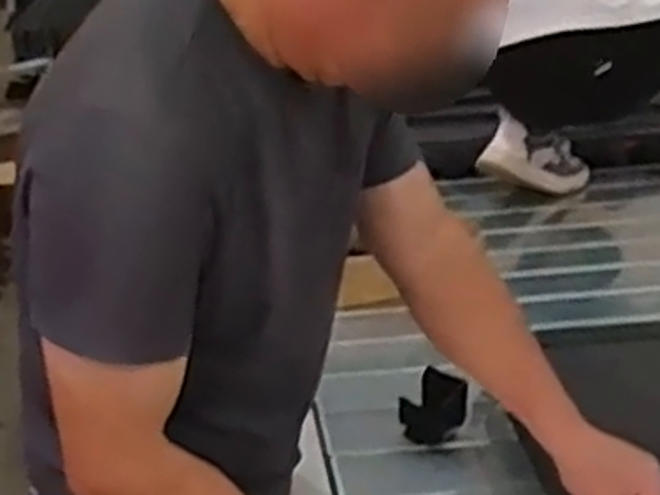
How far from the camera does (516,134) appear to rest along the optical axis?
2243 millimetres

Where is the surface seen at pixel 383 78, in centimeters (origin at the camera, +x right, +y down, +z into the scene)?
(4.0, -13.1, 83.2)

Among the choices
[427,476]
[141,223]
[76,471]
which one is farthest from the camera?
[427,476]

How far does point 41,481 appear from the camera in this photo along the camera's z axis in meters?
0.98

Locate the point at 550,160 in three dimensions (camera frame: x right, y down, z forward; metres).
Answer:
(0.463, -0.181, 2.281)

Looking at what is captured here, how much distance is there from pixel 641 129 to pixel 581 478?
1.51m

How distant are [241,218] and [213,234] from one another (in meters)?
0.04

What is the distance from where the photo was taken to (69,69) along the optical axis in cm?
75.4

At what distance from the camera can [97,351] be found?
2.605 feet

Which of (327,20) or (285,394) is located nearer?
(327,20)

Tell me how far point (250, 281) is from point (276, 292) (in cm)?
4.6

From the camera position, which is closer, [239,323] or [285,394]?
[239,323]

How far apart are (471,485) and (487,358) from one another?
23.5 centimetres

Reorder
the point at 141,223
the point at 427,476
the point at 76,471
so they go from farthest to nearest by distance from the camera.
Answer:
1. the point at 427,476
2. the point at 76,471
3. the point at 141,223

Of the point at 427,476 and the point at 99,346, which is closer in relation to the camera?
the point at 99,346

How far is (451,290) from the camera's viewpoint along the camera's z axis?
42.11 inches

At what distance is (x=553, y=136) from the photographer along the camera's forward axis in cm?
226.7

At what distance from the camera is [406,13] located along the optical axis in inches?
30.13

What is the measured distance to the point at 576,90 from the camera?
2.23m

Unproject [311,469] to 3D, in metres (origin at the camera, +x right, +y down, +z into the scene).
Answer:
(-0.022, 0.263, 1.225)

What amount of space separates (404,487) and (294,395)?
0.29 meters

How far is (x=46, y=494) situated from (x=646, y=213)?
1798 millimetres

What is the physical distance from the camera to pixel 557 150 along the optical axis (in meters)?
2.28
